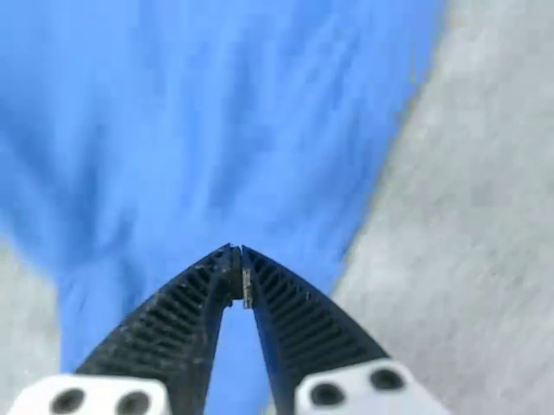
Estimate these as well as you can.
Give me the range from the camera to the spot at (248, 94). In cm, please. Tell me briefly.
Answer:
Close to 17.1 cm.
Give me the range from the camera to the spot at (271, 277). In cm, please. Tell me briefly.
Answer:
Close to 11.6 cm.
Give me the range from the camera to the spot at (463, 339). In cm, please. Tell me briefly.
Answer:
Close to 20.1 cm.
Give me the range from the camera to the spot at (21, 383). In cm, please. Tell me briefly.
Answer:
Close to 20.1 cm.
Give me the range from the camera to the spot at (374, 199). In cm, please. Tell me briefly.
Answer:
Close to 18.2 cm.
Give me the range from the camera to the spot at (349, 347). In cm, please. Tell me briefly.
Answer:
Close to 8.9 cm.
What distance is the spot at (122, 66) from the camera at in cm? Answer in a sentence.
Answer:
It's 16.8 cm away.
